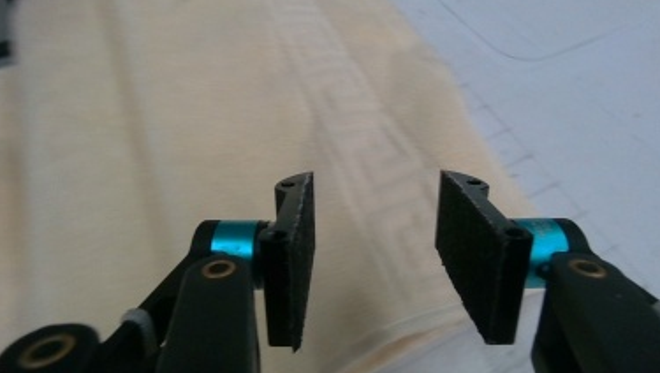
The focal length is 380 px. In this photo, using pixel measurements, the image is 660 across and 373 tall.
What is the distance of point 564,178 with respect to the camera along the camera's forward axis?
0.625ft

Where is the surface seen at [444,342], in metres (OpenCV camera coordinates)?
(0.047, 0.063, 0.154)

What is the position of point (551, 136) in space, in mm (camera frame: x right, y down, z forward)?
(120, -27, 204)

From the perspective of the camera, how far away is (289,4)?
0.27 meters

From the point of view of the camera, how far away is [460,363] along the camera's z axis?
0.490ft

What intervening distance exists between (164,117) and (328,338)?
15.5 cm

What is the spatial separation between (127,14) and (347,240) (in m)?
0.23

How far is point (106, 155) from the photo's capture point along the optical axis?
210 mm

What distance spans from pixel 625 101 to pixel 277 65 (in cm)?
20.5

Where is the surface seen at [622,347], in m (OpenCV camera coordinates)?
(0.039, 0.021, 0.049)

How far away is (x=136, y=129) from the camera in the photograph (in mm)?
219

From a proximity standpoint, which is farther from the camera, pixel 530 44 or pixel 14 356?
pixel 530 44

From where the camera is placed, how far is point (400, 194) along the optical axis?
189mm

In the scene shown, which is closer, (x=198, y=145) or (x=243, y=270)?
(x=243, y=270)

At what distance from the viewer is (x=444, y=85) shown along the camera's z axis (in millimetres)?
225

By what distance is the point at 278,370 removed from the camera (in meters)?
0.15

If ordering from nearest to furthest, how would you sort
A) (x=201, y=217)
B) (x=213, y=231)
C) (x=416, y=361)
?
(x=213, y=231), (x=416, y=361), (x=201, y=217)

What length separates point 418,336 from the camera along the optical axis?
15.5cm

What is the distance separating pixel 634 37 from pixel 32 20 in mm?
409

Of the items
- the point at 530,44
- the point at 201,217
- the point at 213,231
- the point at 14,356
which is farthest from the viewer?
the point at 530,44

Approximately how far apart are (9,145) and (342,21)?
0.695 feet

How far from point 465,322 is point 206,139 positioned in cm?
15.9
